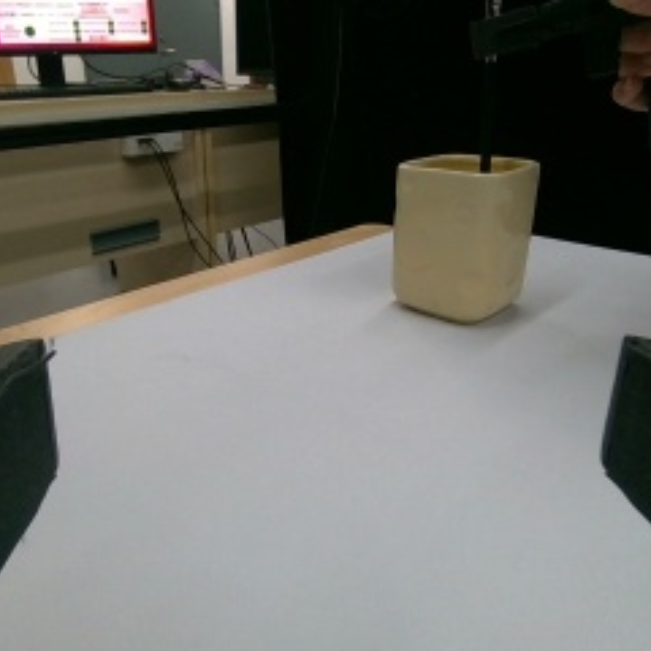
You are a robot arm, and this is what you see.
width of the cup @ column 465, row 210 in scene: 9.5 cm
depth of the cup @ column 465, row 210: 39.6 cm
